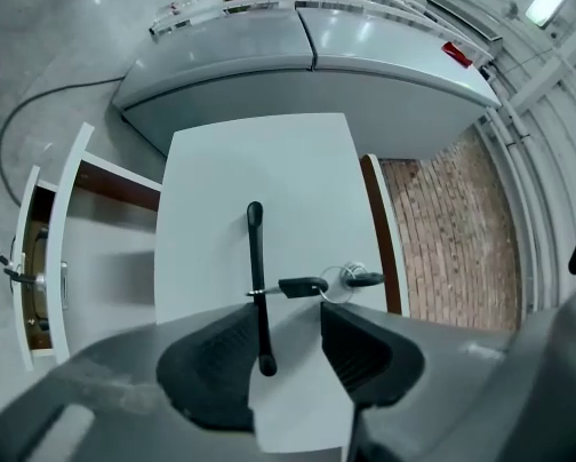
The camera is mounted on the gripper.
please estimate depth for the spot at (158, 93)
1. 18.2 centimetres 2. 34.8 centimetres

2. 34.8 centimetres

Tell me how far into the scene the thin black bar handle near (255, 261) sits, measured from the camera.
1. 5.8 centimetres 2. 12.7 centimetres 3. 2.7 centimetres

2. 12.7 centimetres

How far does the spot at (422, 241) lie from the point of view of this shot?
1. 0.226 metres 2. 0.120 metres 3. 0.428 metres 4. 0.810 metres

4. 0.810 metres

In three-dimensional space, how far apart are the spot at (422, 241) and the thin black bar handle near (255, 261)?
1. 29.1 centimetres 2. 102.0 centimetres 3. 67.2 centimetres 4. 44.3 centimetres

2. 102.0 centimetres

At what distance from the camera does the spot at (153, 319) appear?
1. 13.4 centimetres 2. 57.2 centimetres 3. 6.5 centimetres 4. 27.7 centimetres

4. 27.7 centimetres

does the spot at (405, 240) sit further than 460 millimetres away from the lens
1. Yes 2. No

1. Yes

